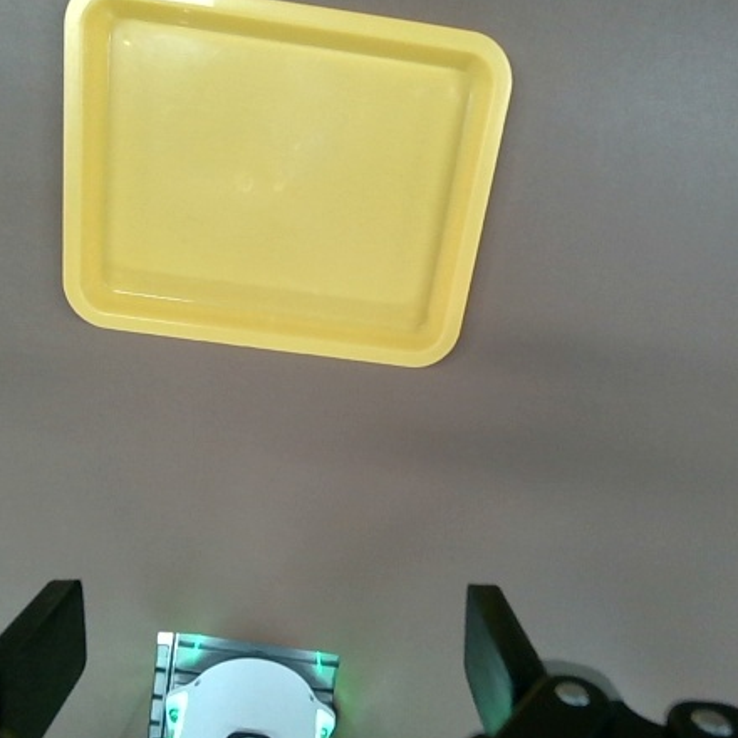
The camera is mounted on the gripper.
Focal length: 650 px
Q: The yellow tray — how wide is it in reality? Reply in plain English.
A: The estimated width of the yellow tray is 0.334 m.
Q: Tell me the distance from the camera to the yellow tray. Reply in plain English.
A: The camera sees the yellow tray at a depth of 0.529 m.
